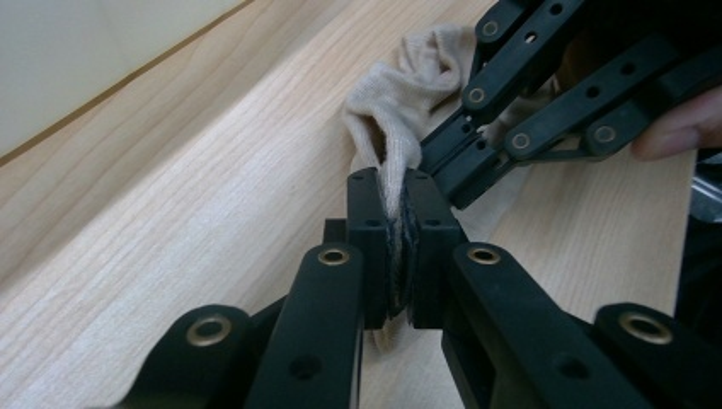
Between the sock near (392, 128) and the point at (465, 217), which is further from where the shot was taken?
point at (465, 217)
Between the point at (167, 365) and the point at (33, 338), which is further from where the shot was taken?
point at (33, 338)
Between the point at (91, 50) and the point at (487, 339), which is further from where the shot was taken?
point at (91, 50)
Give the 3D distance separating the point at (167, 365) and the sock near (392, 128). Measure in cm.
9.9
